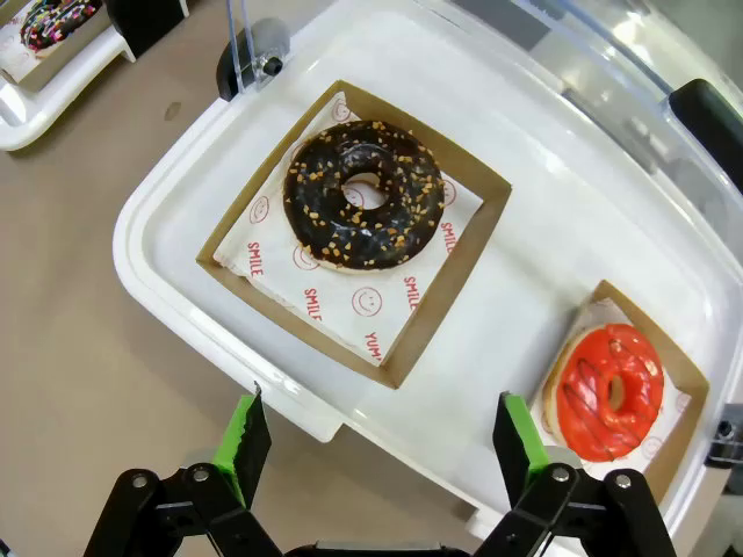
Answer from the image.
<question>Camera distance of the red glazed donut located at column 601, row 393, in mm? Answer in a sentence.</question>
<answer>It's roughly 225 mm from the lens.</answer>
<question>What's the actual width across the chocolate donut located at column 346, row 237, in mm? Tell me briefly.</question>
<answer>roughly 90 mm</answer>
